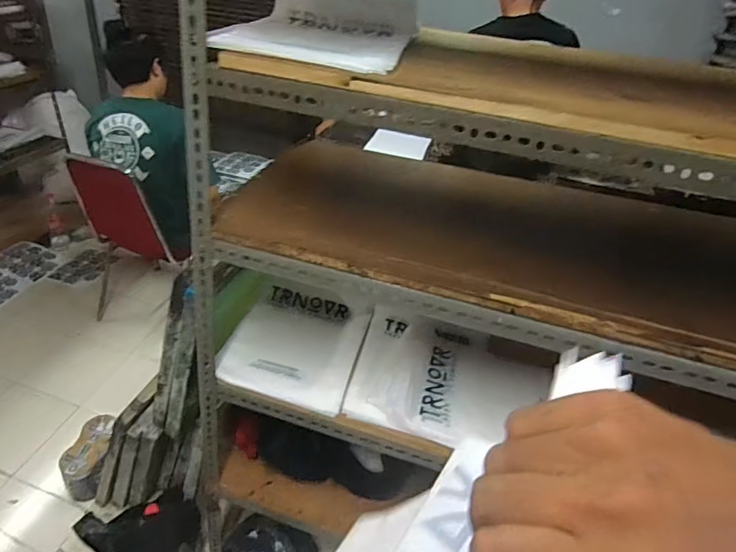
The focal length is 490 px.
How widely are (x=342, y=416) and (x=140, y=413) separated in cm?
59.9

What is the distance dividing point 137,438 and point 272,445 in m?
0.34

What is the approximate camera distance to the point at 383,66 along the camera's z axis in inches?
23.93

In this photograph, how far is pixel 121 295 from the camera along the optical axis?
7.291 feet

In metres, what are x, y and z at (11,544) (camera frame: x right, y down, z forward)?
(-1.060, 0.796, 1.388)

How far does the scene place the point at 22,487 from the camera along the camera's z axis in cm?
147.5

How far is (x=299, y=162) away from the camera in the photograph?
41.53 inches

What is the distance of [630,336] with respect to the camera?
0.70 m

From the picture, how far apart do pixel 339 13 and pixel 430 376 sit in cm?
71.2

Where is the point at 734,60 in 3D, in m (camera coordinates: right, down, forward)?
(1.387, -0.828, 1.964)

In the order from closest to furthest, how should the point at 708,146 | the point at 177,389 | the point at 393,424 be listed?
1. the point at 708,146
2. the point at 393,424
3. the point at 177,389

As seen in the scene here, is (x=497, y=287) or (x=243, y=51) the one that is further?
(x=497, y=287)

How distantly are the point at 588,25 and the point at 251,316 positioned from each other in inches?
80.75

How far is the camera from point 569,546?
16.6cm

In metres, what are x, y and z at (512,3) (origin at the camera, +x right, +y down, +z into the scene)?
(0.453, -0.867, 1.551)

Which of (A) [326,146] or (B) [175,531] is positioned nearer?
(A) [326,146]

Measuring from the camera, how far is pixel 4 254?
219.3cm

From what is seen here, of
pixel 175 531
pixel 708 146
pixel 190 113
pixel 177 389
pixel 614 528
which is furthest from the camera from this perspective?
pixel 175 531

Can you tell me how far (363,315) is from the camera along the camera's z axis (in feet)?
3.73

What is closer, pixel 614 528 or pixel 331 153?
pixel 614 528

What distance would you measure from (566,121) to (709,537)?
18.91 inches

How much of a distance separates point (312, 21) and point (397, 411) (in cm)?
71.1

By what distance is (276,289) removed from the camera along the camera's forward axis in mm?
1156
